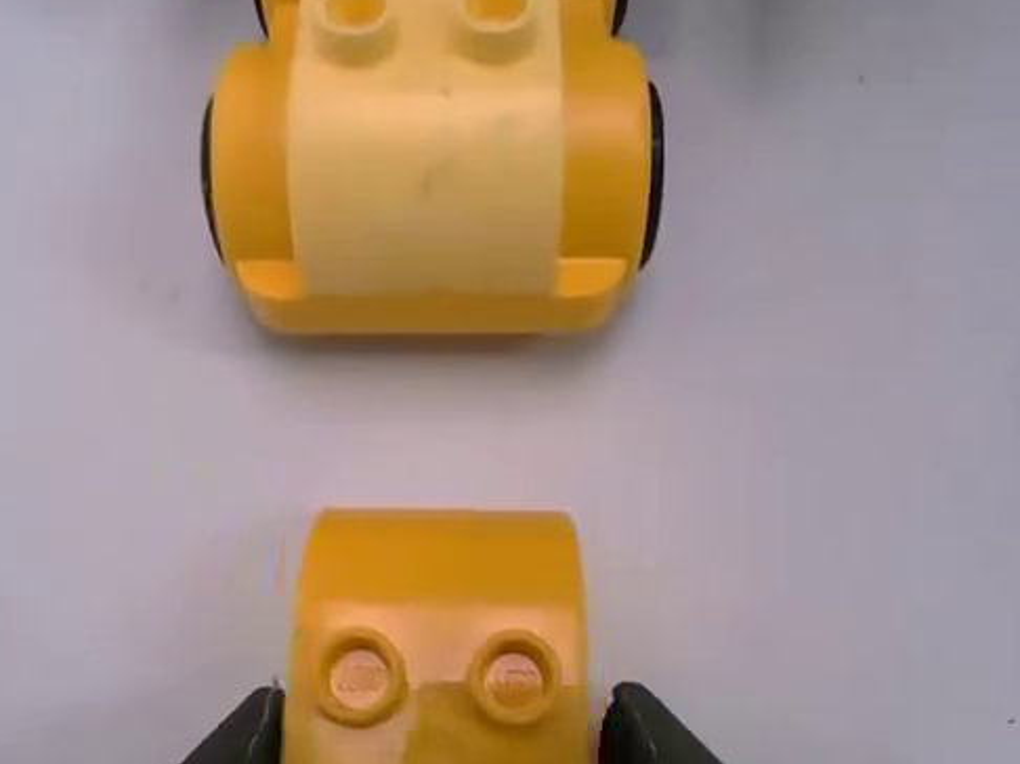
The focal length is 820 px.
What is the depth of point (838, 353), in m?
0.122
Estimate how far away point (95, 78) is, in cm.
14.9
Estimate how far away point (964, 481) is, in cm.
11.4
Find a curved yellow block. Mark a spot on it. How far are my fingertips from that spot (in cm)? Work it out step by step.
Where the fingertips would meet: pixel (442, 733), depth: about 9.5 cm
Curved yellow block: pixel (441, 574), depth: about 8.8 cm
Ahead = object depth - fingertip depth = 8.8 - 9.5 = -0.7 cm
Right of the fingertips: about 0.0 cm
Down from the fingertips: about -2.0 cm
Distance = sqrt(ahead^2 + right^2 + down^2) = sqrt((-0.7)^2 + 0.0^2 + (-2.0)^2) = 2.1 cm
